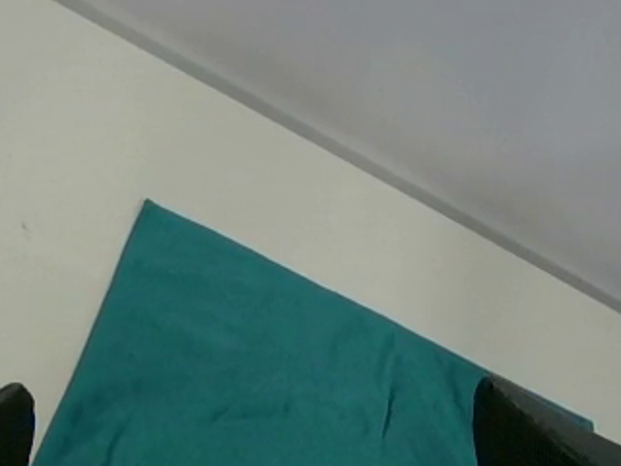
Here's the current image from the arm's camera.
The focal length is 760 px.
viewer distance to the spot at 596,239: 819 millimetres
lens-to-spot at 587,74 distance: 670 millimetres
camera range to the spot at 610,263: 844 millimetres
closer one (the spot at 117,447, the spot at 367,152): the spot at 117,447
lens-to-spot at 270,65 distance: 715 millimetres
measured depth of the spot at 416,261: 734 millimetres
the spot at 416,261 to the spot at 117,447 straight line: 349 millimetres
